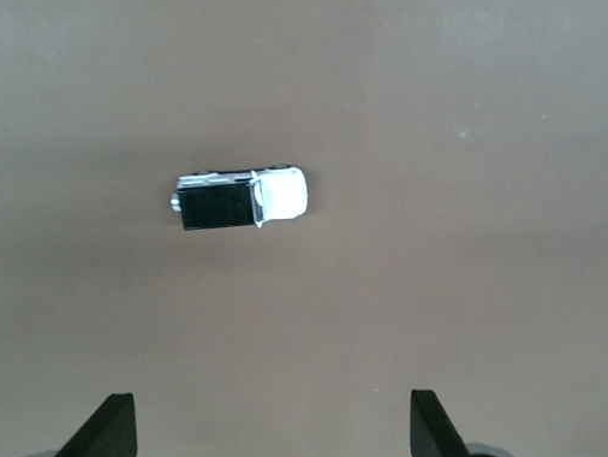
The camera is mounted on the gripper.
Which is the closer of the two, the spot at pixel <78, 183> or the spot at pixel <391, 433>?
spot at pixel <78, 183>
distance camera the spot at pixel <145, 11>
Measure in m. Digits only.
0.432
Say the depth of the spot at pixel <556, 276>. Measure in m. Digits only.
0.522
How far does the camera sit from the spot at pixel <71, 217>? Measure in m. Digits only.
0.497
Looking at this photo, what's the depth of the spot at pixel <244, 249>? Measure in m. Digits only.
0.512
Tell me if the spot at pixel <543, 326> is nearer to the camera than 0.34 m.
No
